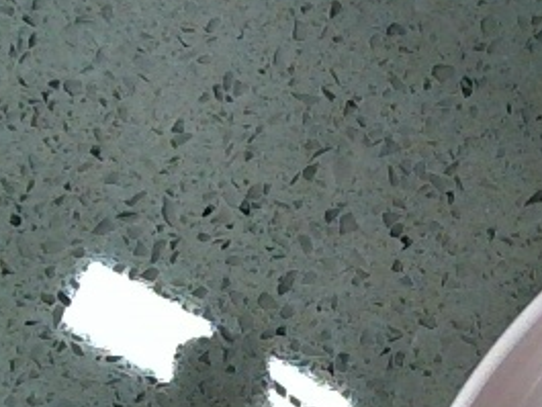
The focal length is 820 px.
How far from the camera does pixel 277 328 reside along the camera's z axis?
0.418 ft

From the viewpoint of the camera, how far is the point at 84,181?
134 mm

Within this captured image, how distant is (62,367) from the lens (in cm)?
13.3

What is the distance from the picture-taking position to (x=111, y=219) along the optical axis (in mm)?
133

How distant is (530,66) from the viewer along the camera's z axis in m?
0.122

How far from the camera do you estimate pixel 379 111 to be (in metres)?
0.126

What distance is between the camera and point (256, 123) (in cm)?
12.9

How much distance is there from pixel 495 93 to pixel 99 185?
63 millimetres

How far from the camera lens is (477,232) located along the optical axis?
12.2 cm

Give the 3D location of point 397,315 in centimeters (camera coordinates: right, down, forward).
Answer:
(2.0, 1.7, 12.4)

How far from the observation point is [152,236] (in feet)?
0.431

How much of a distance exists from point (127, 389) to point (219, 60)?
0.054m

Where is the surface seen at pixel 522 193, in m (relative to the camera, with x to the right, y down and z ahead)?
(0.038, -0.002, 0.121)

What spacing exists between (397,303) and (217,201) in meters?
0.032

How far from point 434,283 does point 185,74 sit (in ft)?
0.165

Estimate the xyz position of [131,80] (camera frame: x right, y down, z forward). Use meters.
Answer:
(-0.021, -0.019, 0.133)

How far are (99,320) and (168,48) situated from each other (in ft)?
0.144

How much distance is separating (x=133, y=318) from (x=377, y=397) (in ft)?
0.132
